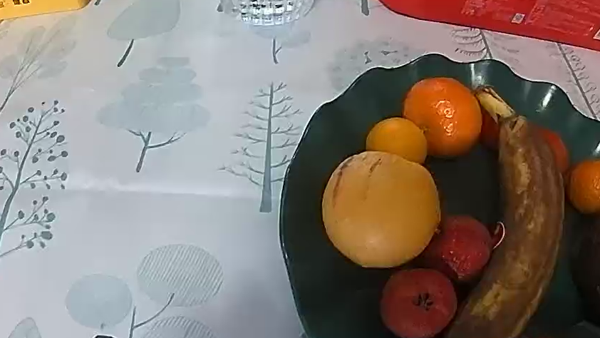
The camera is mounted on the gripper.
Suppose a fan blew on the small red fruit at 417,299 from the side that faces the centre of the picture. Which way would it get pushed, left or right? Right.
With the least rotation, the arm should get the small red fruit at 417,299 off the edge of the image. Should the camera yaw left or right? Left.
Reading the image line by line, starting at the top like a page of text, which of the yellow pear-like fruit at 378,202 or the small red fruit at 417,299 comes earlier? The yellow pear-like fruit.
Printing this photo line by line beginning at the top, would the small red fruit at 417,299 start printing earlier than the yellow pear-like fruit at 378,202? No.
